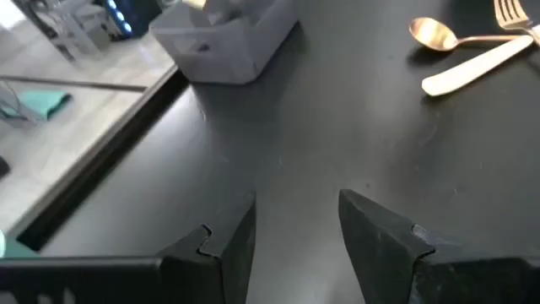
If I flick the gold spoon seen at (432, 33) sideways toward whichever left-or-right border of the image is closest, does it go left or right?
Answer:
Right
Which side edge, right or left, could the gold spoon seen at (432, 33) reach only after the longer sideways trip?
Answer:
Left
